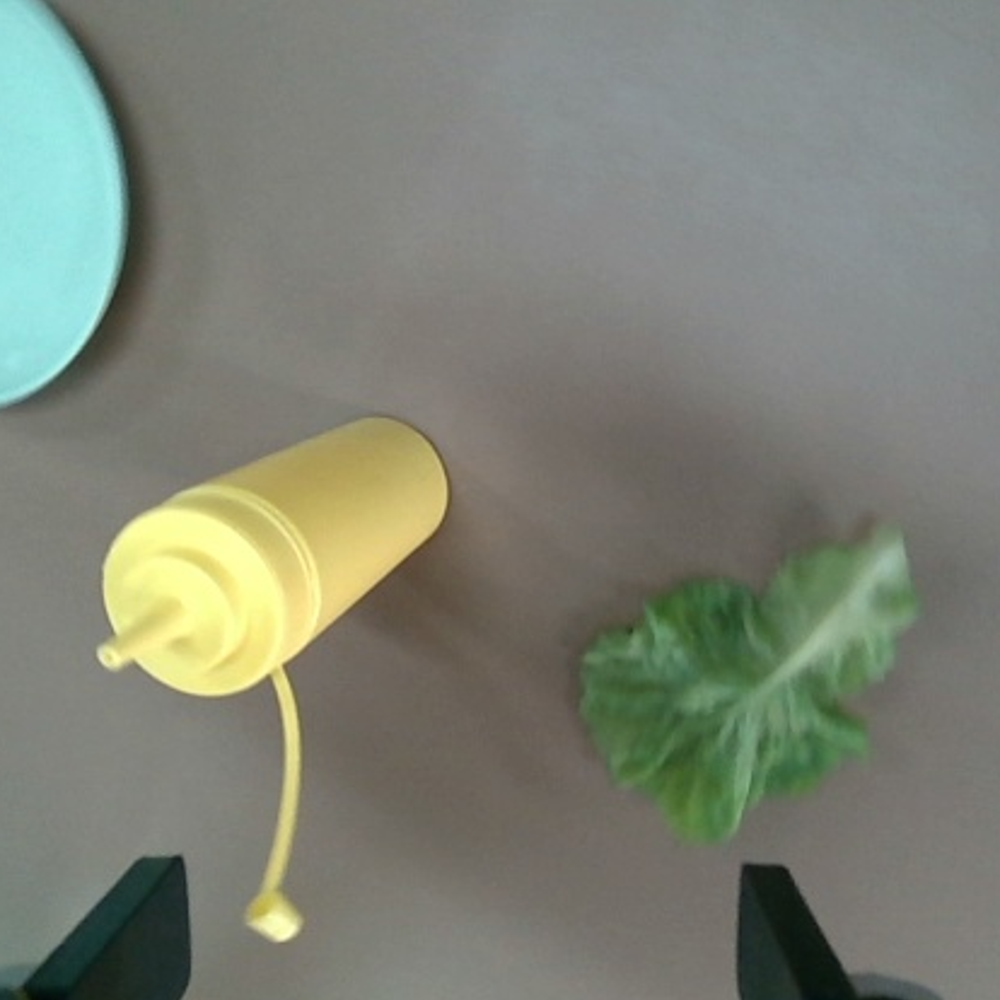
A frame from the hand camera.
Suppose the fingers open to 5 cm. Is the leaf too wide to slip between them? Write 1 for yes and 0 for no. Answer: 1
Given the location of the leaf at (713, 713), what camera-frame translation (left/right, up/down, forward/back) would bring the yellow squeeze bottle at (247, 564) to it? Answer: 16.4 cm right, 7.0 cm down, 14.1 cm forward.
